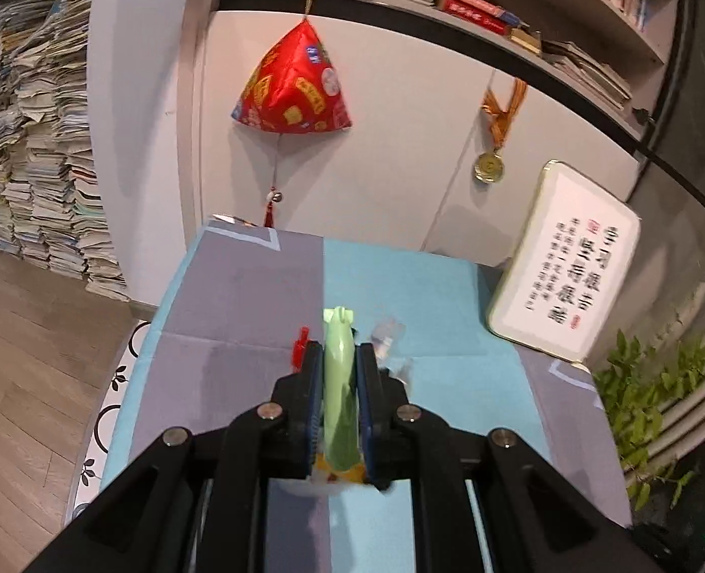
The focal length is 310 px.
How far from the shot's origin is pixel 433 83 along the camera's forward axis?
0.451 metres

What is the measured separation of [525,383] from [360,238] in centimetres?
47.5

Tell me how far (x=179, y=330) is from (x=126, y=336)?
70.8 centimetres

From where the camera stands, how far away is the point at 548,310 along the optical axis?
0.355 metres

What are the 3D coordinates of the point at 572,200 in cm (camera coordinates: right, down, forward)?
(28.1, -10.6, 31.1)

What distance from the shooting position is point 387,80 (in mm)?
450

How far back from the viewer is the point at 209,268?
0.343 meters

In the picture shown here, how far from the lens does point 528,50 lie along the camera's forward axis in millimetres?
431

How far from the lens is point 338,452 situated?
0.108 m

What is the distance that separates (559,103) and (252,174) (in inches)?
26.39

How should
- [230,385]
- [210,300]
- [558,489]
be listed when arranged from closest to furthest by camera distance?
[558,489]
[230,385]
[210,300]

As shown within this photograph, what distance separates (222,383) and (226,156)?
1.557 feet

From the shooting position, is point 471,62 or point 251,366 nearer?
point 251,366

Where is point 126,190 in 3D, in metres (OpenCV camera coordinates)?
(-0.486, -0.203, 0.512)

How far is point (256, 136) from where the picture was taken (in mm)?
519

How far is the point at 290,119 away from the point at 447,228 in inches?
17.22

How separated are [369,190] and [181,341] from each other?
0.471 m

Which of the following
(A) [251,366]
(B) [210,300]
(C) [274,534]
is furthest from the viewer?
(B) [210,300]

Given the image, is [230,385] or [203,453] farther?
[230,385]

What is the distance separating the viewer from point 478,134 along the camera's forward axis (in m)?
0.516

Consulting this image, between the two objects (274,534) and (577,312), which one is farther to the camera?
(577,312)

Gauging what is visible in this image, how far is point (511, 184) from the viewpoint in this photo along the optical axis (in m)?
0.589

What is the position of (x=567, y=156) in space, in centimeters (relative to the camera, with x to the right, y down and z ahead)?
(48.9, -28.6, 52.9)
